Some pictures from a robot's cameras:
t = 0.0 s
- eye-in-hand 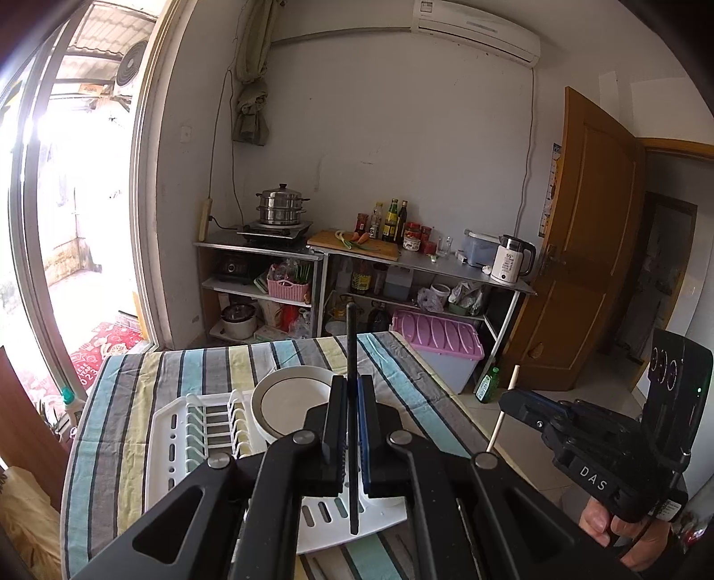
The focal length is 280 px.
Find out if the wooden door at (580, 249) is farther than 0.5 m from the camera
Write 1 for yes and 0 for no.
1
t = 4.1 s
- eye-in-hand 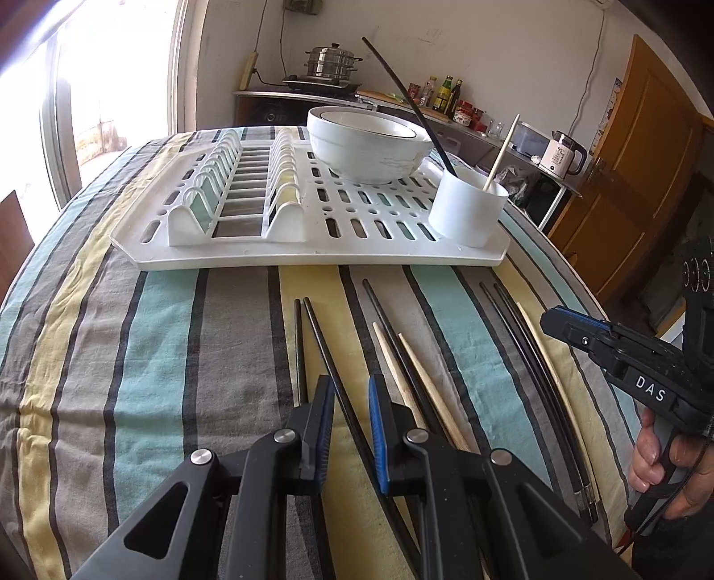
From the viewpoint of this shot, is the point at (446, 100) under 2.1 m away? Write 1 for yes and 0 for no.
1
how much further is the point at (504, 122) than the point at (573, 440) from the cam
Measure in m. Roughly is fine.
1.0 m.
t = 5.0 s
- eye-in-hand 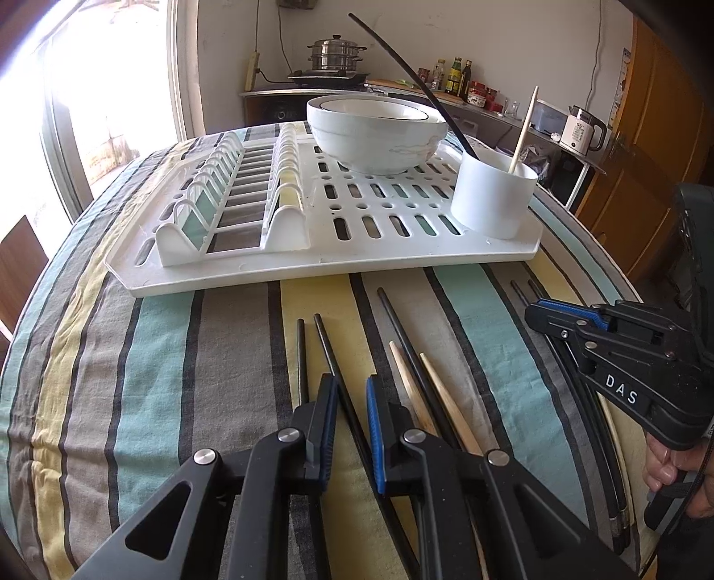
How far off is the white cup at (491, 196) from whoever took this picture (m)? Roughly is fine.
0.2 m.
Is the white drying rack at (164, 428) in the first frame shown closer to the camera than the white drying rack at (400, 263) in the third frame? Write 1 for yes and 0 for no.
0
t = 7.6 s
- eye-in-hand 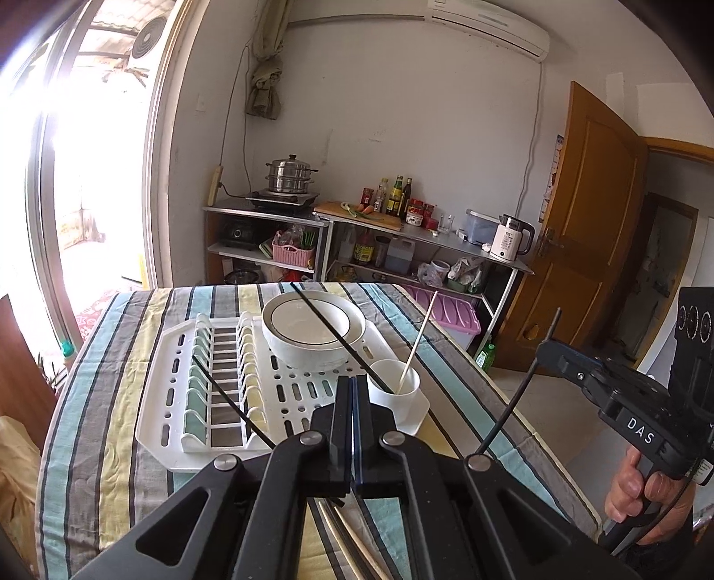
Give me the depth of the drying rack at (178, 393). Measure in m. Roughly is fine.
0.3 m.
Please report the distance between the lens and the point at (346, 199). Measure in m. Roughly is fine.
1.7 m.
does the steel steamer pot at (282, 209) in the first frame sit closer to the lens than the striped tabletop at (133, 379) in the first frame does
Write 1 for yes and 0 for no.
0
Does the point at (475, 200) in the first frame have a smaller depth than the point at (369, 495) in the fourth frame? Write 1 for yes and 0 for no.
0
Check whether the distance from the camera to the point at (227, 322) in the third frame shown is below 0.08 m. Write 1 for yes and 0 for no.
0
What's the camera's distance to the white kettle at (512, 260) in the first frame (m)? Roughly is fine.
1.2 m.
